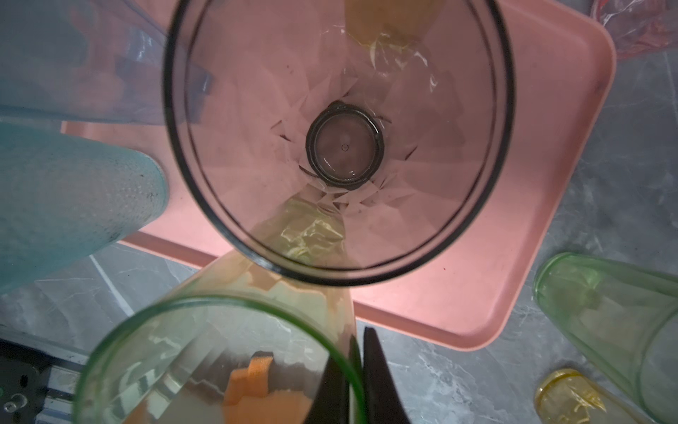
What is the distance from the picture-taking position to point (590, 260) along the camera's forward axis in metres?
0.192

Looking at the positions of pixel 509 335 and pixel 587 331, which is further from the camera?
pixel 509 335

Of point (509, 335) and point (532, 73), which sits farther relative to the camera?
point (509, 335)

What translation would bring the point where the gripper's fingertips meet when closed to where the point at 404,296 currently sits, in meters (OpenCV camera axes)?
(0.049, 0.026, 0.122)

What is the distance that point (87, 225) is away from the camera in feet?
0.416

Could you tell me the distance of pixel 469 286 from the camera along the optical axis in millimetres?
218

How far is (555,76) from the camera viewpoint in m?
0.193

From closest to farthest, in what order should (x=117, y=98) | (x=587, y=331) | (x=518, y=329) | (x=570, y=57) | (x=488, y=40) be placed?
(x=488, y=40), (x=117, y=98), (x=587, y=331), (x=570, y=57), (x=518, y=329)

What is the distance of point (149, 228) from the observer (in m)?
0.200

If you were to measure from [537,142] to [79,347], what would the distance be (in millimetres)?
434

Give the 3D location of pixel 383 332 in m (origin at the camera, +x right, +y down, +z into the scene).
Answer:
(0.032, 0.111, 0.224)

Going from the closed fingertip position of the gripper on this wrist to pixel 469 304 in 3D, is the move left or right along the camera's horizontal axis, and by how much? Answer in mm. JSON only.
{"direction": "right", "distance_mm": 111}

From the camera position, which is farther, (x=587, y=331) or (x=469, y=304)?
(x=469, y=304)

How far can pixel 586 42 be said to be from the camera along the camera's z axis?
7.37 inches

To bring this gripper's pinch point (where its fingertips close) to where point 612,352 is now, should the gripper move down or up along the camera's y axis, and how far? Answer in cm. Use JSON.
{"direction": "down", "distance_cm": 3.6}

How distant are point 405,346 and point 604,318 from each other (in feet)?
0.479

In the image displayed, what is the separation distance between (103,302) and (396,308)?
259 millimetres

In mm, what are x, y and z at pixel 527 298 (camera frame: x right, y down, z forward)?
(169, 82, 225)

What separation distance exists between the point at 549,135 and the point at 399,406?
23.3 centimetres

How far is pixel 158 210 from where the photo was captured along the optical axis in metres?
0.186

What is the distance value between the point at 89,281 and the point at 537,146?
39.8 centimetres

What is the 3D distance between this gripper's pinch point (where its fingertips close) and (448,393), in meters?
0.211

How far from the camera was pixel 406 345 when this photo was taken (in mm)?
227

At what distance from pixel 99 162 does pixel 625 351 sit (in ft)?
1.072

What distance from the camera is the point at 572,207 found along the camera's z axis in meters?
0.213

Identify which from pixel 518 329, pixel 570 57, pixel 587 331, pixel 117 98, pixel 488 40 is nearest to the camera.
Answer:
pixel 488 40

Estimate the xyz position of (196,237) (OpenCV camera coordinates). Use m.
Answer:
(-0.131, 0.025, 0.202)
